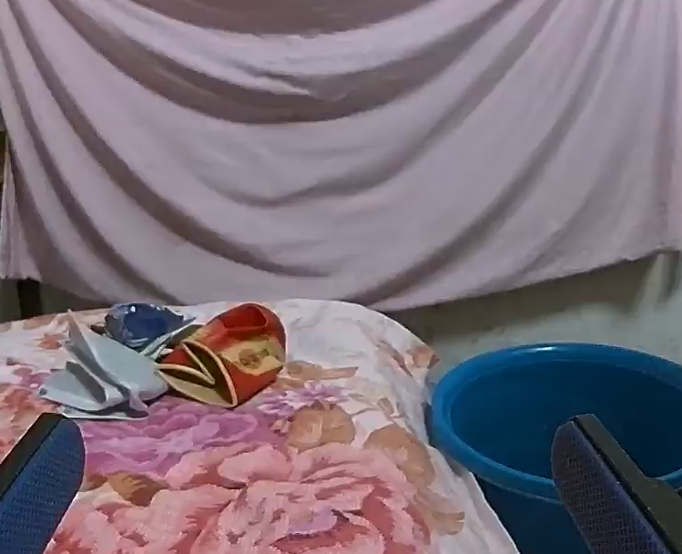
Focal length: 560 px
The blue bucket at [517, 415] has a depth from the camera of 2 ft.
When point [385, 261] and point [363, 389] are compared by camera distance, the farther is point [385, 261].
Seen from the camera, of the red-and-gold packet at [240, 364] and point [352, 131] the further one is point [352, 131].
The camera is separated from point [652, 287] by 4 ft.
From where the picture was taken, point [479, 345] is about 5 ft away.
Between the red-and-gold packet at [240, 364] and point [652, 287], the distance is 4 ft.
